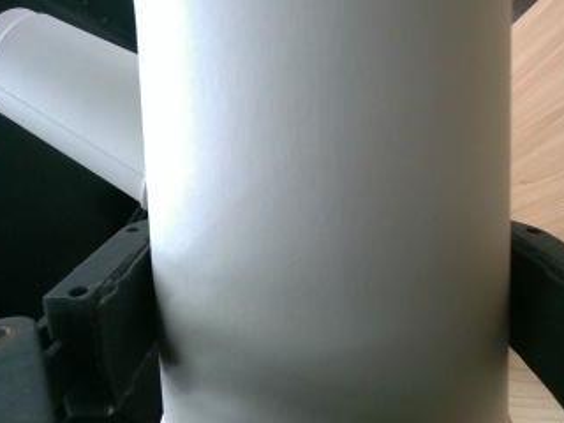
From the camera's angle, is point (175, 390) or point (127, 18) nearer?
point (175, 390)

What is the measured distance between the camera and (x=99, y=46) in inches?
8.43

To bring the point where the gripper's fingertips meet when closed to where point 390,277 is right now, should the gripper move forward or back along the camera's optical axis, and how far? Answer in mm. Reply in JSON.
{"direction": "back", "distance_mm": 51}

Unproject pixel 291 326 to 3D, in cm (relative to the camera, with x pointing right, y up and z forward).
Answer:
(0.2, -1.9, 6.2)

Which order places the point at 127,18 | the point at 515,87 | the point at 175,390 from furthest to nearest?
1. the point at 127,18
2. the point at 515,87
3. the point at 175,390

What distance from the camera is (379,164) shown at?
0.189ft

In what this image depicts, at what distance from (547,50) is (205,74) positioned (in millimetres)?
392

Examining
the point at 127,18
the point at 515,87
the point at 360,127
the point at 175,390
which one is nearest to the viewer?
the point at 360,127

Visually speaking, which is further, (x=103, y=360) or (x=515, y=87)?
(x=515, y=87)

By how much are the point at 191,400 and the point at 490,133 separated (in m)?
0.073

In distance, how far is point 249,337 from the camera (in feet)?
0.212

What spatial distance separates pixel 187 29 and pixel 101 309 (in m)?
0.048

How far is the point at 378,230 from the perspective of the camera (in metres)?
0.059

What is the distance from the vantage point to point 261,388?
0.216 feet

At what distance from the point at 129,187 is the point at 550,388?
20.5 centimetres

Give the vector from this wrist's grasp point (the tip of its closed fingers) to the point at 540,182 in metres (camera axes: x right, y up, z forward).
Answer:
(0.175, 0.027, 0.158)

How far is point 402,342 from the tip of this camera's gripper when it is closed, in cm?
5.2

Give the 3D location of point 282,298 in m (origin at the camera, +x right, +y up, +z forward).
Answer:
(0.000, -0.014, 0.062)

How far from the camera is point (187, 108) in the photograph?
6.3 cm

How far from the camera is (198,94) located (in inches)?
2.43

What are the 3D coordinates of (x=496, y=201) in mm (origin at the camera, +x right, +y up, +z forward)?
(38, 2, 66)

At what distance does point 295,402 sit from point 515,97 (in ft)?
1.247

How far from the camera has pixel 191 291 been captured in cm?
6.8

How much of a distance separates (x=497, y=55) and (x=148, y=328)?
8.3 centimetres

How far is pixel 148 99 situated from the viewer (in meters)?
0.071

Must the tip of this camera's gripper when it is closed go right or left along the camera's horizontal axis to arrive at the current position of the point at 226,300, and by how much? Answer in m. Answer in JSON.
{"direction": "left", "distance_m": 0.022}
